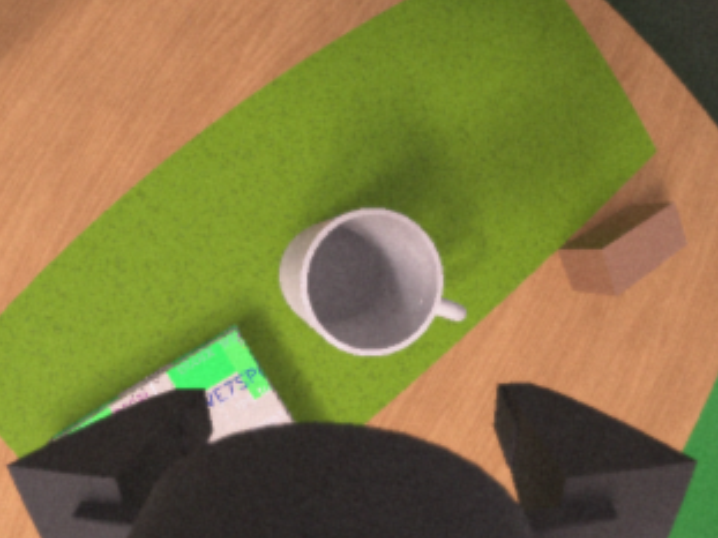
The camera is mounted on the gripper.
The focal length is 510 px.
Find the real distance, not the image one, between the mug near <365, 280> and the surface at <33, 42>. Give it in cm. Digits only.
31.7
Distance of the surface at <569, 183> relative to the surface at <689, 123>? Give it in cm. Digits only.
20.0
checking depth order, the surface at <689, 123> or the block near <624, 248> nearer the camera?
block near <624, 248>
